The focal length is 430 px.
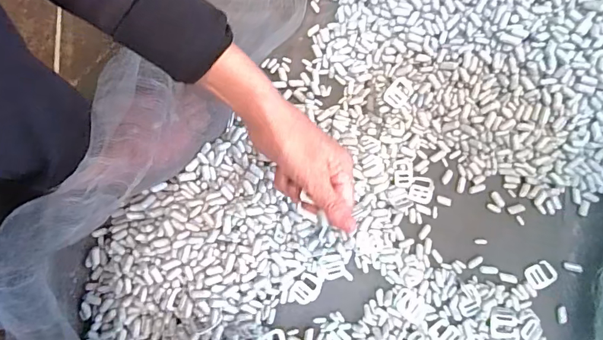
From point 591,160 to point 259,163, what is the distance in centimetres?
38.3

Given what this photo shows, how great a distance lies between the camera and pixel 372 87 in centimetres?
52.3

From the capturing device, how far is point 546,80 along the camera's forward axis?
46.4 centimetres

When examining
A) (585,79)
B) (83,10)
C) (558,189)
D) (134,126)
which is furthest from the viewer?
(558,189)

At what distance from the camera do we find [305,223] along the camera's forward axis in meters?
0.477

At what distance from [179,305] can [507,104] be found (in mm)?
425

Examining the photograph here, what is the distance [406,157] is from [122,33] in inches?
12.90

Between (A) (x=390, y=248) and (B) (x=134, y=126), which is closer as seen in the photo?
(B) (x=134, y=126)

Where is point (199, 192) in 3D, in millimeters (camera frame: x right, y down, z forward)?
(-114, 25, 484)

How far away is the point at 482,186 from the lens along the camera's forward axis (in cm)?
50.8

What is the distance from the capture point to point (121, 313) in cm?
46.8

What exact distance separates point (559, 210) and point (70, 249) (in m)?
0.560

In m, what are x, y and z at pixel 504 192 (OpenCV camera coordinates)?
(0.241, 0.026, 0.512)

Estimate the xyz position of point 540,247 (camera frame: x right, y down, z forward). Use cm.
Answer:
(27.7, 9.0, 49.9)

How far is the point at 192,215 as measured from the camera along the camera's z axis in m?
0.469

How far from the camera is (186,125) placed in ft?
1.559

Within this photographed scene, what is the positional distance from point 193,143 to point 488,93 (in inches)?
13.20

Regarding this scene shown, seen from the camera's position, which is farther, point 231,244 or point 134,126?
point 231,244

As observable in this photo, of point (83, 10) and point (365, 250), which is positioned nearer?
point (83, 10)

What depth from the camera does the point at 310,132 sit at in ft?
1.131

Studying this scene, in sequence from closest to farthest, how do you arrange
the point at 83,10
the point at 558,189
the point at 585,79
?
the point at 83,10, the point at 585,79, the point at 558,189

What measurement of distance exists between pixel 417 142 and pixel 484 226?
12.5 cm

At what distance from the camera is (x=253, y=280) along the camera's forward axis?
0.469m
